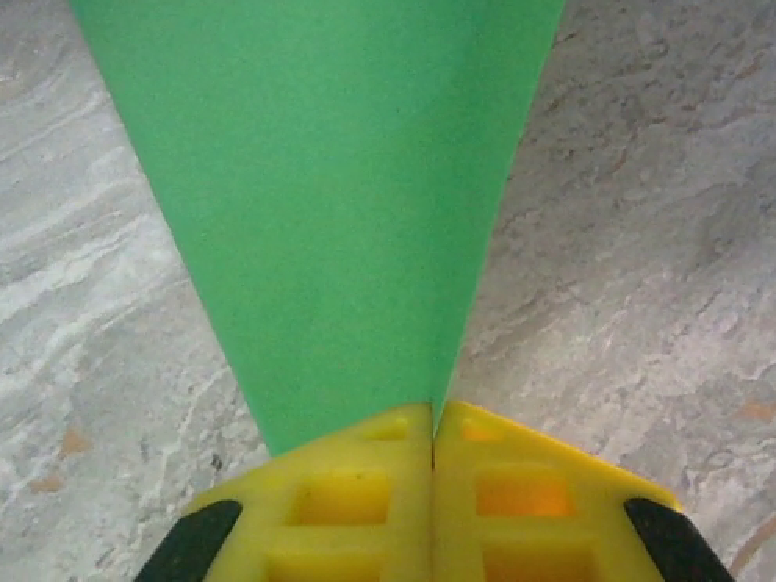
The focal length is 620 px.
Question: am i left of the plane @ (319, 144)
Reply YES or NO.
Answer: NO.

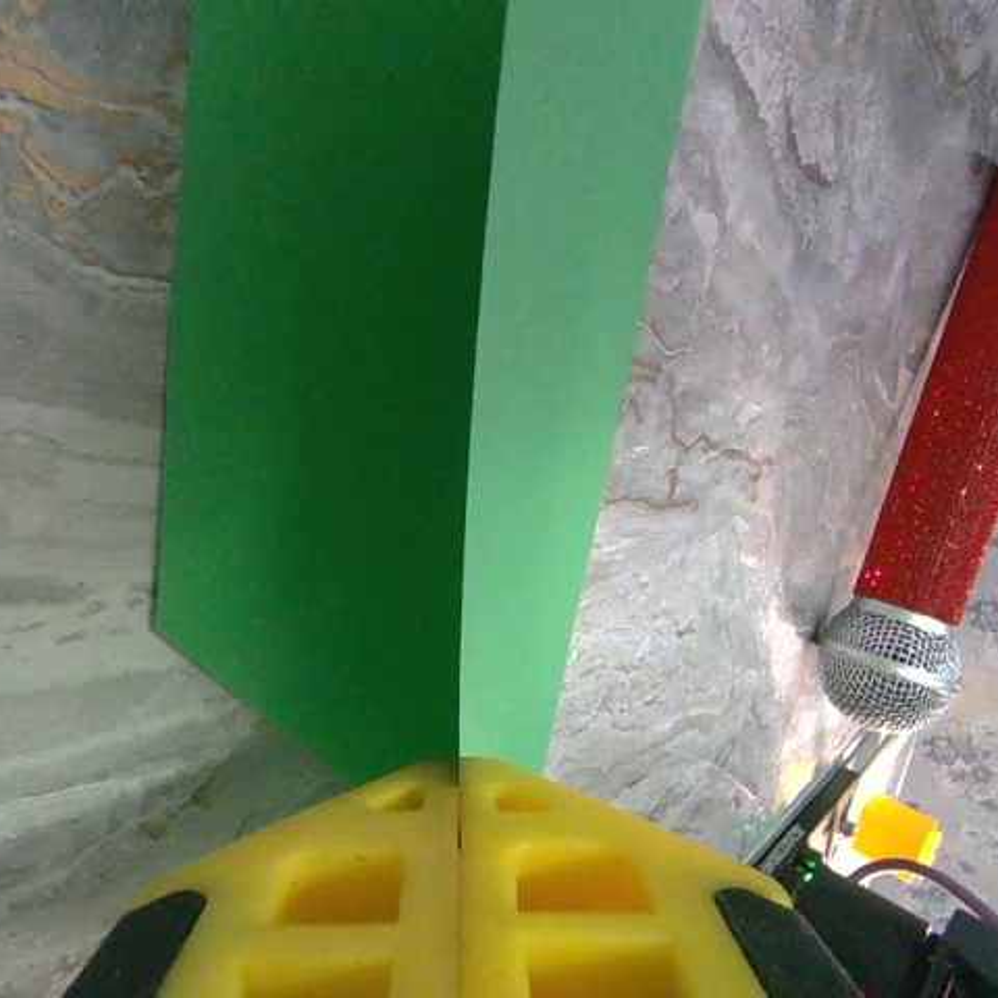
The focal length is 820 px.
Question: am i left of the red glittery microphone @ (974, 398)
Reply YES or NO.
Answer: YES.

